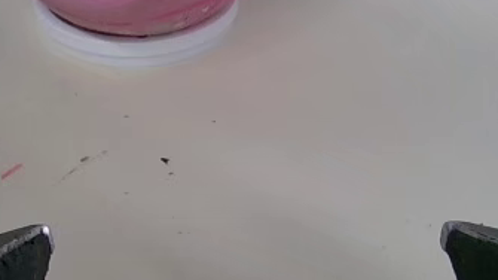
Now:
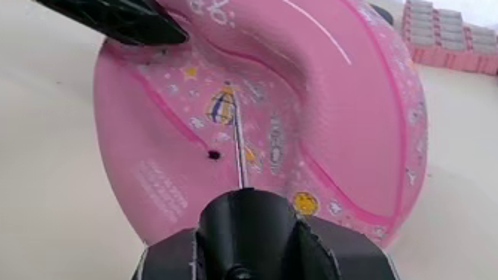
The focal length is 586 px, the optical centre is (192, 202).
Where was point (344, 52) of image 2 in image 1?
out of view
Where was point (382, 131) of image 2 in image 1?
out of view
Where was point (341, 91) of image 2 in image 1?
out of view
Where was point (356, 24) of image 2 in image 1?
out of view
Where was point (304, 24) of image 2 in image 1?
out of view
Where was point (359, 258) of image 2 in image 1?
on the gripper
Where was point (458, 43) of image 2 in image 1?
out of view
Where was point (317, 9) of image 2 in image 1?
out of view
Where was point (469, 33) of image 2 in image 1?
out of view
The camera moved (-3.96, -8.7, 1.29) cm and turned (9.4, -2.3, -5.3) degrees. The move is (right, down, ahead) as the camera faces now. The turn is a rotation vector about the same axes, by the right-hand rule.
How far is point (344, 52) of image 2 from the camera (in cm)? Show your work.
Match in image 1: out of view, so can't triangulate
Depth by eye: about 23.5 cm
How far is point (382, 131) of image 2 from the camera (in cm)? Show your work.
Match in image 1: out of view, so can't triangulate
Depth by eye: about 22.9 cm
